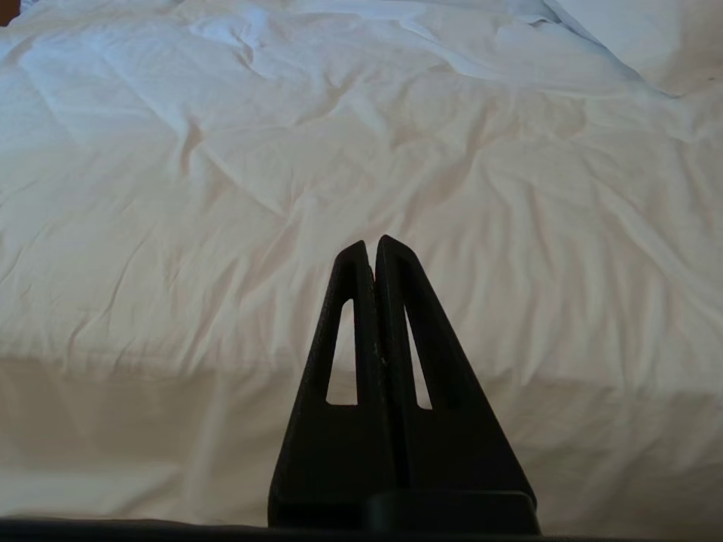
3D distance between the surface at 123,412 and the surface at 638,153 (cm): 55.6
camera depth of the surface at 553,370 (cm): 35.4
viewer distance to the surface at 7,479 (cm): 48.8
